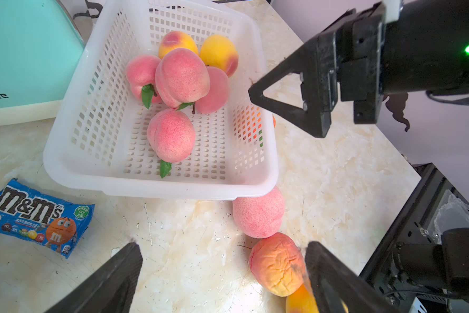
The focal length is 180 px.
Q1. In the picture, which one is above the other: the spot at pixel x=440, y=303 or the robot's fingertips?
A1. the robot's fingertips

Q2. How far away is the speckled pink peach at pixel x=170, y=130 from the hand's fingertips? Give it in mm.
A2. 183 millimetres

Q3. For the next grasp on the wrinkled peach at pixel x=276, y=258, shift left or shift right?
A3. right

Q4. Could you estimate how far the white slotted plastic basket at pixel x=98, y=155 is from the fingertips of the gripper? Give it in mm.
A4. 225 millimetres

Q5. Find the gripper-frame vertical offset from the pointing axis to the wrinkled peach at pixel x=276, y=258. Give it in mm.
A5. 135 millimetres down

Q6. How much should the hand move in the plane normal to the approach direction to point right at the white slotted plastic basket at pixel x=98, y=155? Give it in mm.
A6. 165 millimetres left, then 23 millimetres down

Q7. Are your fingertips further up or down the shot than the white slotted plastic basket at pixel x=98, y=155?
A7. down

